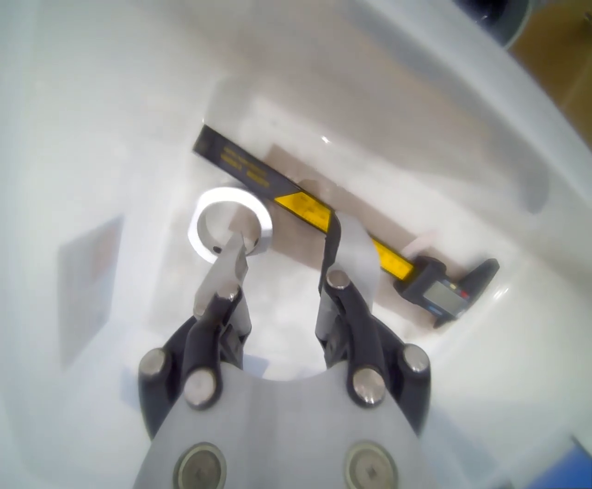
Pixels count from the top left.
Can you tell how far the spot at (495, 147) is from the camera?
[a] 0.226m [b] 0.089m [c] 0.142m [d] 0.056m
c
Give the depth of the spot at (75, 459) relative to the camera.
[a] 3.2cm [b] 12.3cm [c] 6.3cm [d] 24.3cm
d
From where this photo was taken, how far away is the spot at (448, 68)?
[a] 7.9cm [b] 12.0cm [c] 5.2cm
b
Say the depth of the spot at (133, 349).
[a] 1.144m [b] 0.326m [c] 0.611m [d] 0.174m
d
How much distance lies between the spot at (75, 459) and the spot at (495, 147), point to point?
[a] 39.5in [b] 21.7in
b
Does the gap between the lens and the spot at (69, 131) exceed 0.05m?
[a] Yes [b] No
a
